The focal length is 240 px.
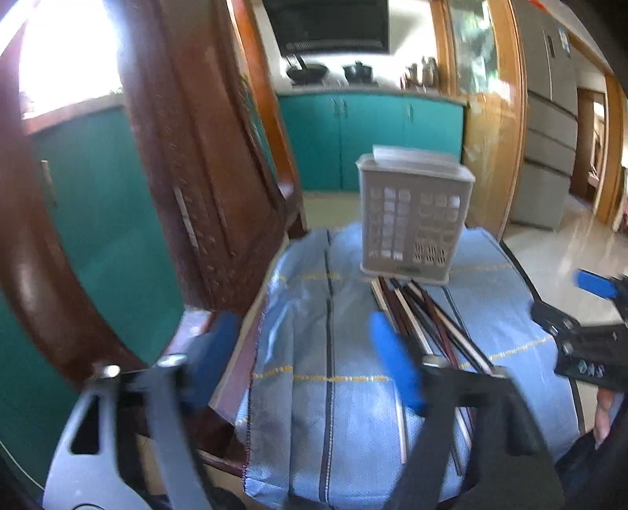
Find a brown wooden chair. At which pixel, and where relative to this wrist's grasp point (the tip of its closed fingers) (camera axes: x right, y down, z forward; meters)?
(188, 195), offset (-0.082, -0.076, 0.026)

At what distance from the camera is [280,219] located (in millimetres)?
318

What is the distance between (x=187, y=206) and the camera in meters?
0.156

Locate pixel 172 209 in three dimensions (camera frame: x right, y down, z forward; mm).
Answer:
(-93, -31, 153)

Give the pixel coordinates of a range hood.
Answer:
(327, 26)

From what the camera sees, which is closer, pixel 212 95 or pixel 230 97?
pixel 212 95

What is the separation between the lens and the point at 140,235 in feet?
1.512

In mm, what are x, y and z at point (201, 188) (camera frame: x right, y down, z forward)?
(-79, -50, 170)

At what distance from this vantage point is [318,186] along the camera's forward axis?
168.5cm

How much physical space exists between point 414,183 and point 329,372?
22.5cm

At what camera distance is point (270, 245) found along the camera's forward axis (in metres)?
0.283

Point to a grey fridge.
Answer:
[550,117]

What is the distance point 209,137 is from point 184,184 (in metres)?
0.060

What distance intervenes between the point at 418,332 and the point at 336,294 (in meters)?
0.119

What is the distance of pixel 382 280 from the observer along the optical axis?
33.7 centimetres

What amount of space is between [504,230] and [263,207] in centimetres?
122.5

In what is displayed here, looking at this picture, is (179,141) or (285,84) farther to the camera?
(285,84)

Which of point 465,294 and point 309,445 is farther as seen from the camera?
point 465,294

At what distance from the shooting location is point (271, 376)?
0.684ft

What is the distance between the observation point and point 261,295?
24.7 cm
